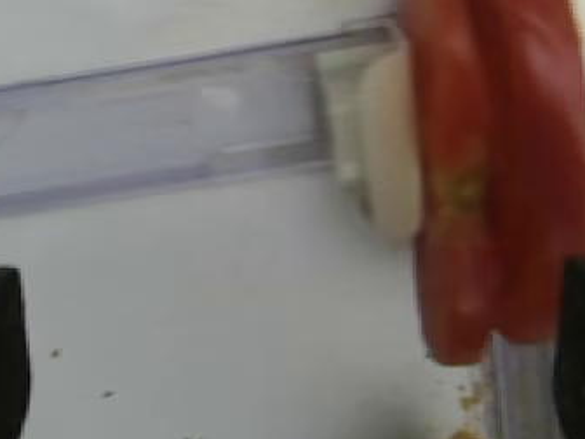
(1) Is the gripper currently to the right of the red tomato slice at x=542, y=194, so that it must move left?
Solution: No
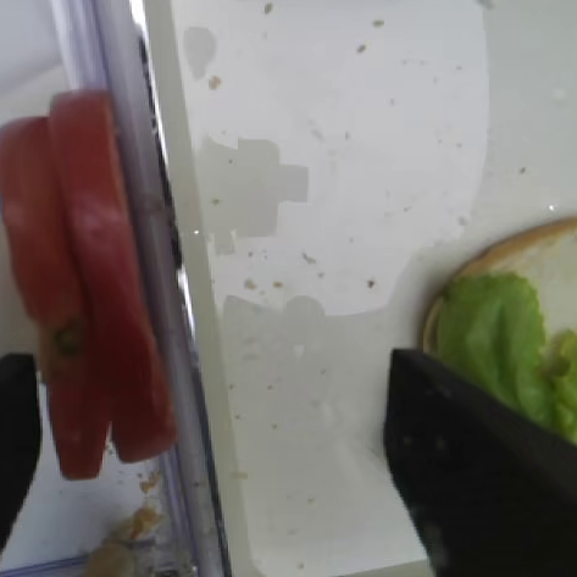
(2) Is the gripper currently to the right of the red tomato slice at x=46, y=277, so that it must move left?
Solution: Yes
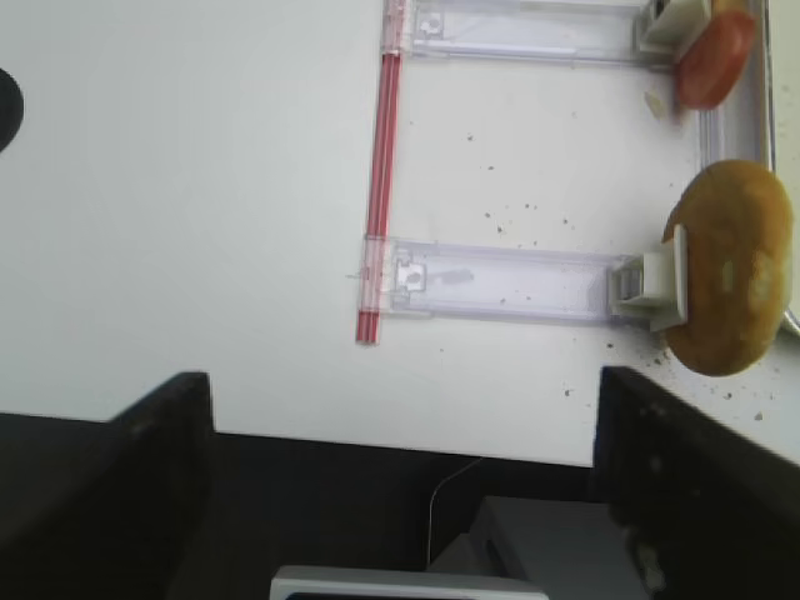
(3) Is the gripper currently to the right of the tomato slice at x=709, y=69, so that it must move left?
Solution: No
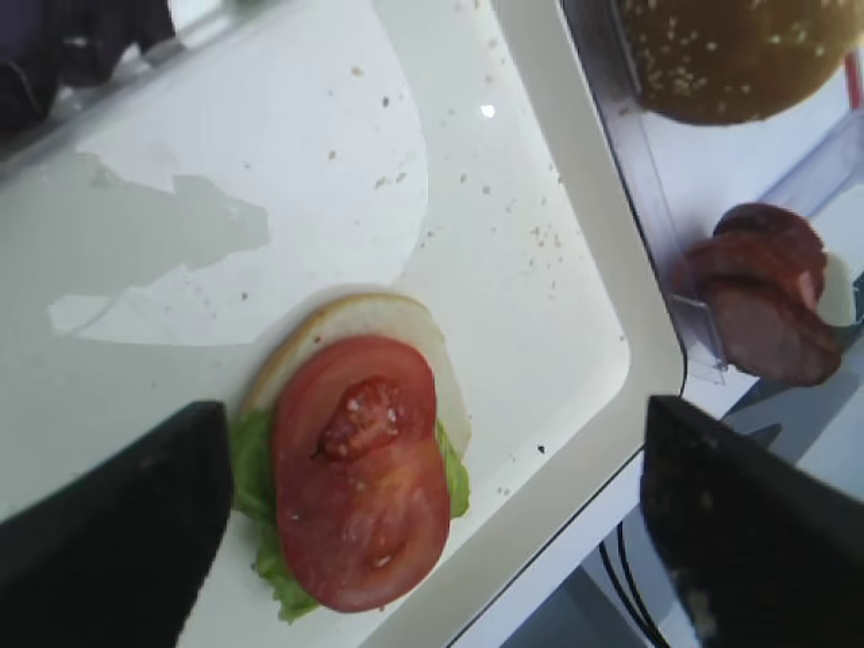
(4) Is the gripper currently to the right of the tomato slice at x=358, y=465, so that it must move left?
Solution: Yes
